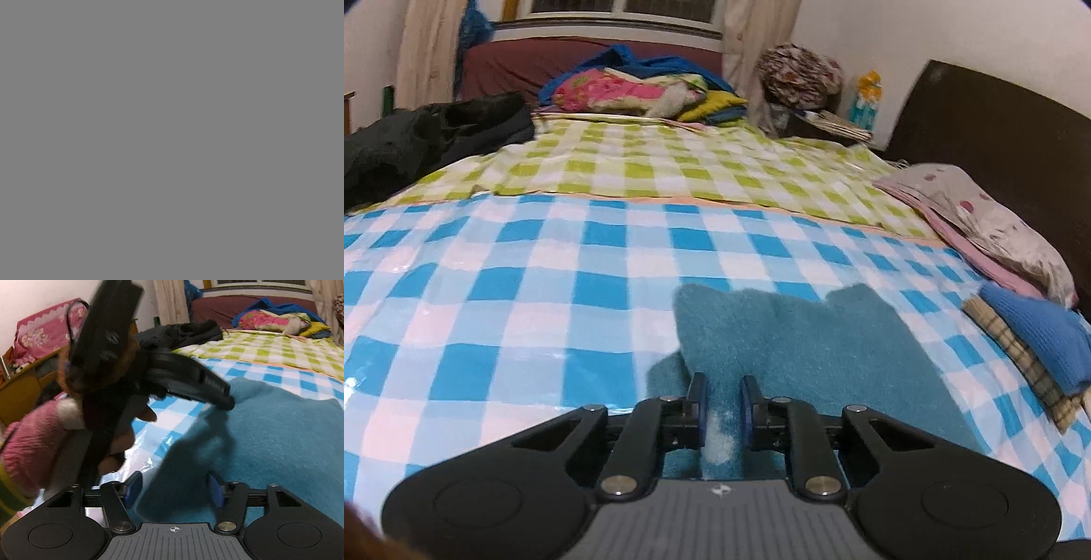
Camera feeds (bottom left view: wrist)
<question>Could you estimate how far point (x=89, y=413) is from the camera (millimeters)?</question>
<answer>Looks like 117 millimeters.</answer>
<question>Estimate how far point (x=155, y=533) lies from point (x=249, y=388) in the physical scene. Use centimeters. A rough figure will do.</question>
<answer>Approximately 26 centimeters.</answer>
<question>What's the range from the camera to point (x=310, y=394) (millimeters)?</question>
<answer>Somewhere near 343 millimeters.</answer>
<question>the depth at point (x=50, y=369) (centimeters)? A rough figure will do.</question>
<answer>That's 96 centimeters.</answer>
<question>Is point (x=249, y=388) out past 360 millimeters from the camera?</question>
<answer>No</answer>
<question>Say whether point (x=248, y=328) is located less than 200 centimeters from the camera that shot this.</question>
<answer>Yes</answer>
